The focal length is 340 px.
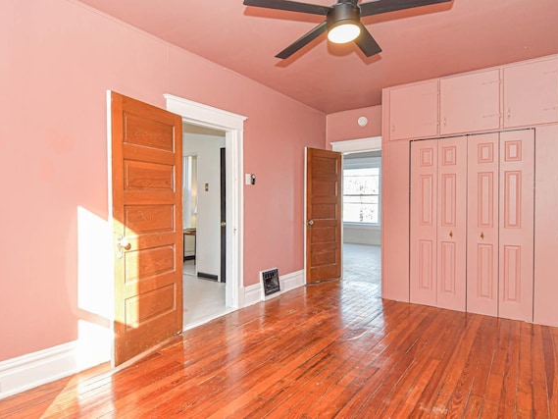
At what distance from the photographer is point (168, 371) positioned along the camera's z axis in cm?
260

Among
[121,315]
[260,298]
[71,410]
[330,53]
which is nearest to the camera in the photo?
[71,410]

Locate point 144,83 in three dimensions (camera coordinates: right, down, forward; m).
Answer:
(-1.22, -1.14, 3.08)

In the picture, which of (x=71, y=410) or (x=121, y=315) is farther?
(x=121, y=315)

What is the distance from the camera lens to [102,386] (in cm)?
238

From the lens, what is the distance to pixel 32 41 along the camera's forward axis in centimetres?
234

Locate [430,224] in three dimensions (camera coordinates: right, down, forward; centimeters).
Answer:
(190, 19, 442)

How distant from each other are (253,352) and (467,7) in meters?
3.30

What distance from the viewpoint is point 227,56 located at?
11.8ft

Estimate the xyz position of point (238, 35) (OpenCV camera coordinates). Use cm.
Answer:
(-37, -160, 315)

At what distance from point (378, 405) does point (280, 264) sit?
9.22ft

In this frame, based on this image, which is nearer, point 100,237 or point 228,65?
point 100,237

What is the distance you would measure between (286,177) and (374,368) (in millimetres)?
2949

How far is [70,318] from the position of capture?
8.36ft

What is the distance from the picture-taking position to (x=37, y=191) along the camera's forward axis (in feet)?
7.75

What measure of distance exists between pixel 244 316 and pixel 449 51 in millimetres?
3540

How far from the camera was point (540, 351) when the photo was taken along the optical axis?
122 inches

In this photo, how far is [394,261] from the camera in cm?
467

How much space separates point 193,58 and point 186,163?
4304mm

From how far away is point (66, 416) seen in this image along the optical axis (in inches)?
79.9

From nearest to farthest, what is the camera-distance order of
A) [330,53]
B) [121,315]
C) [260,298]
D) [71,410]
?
[71,410], [121,315], [330,53], [260,298]

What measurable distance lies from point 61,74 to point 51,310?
1.74 metres

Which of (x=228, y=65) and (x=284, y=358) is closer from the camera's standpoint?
(x=284, y=358)
